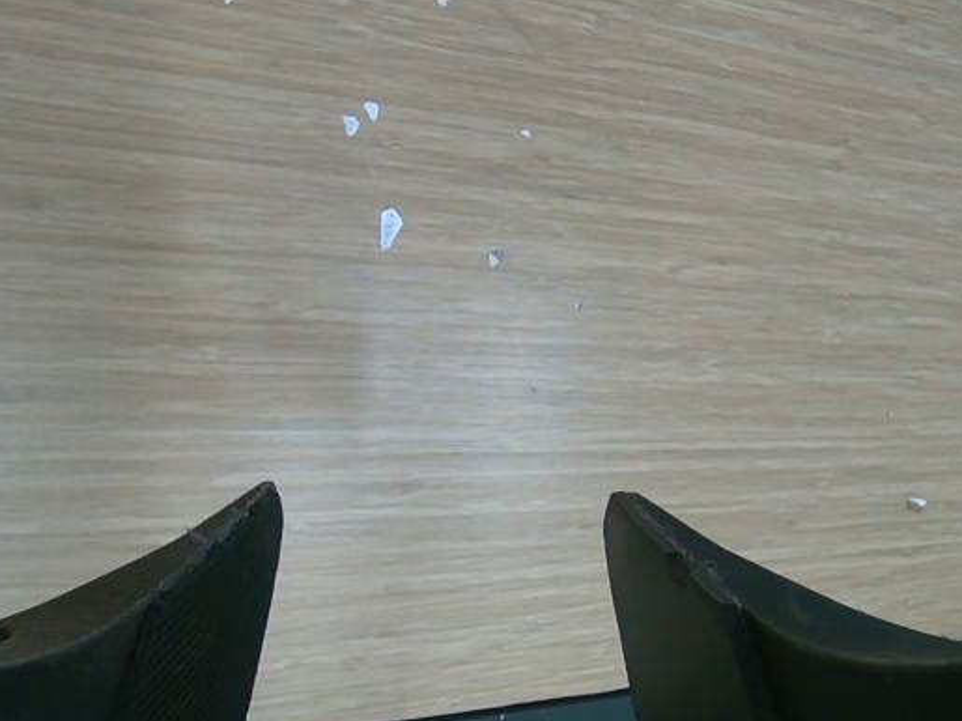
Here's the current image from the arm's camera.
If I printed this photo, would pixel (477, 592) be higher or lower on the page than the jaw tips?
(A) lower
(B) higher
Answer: (A)
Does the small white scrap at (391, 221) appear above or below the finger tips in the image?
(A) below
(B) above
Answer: (B)
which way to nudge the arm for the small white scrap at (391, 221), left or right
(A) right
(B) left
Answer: (B)
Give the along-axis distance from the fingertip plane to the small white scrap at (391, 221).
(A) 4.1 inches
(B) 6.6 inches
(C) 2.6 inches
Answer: (B)
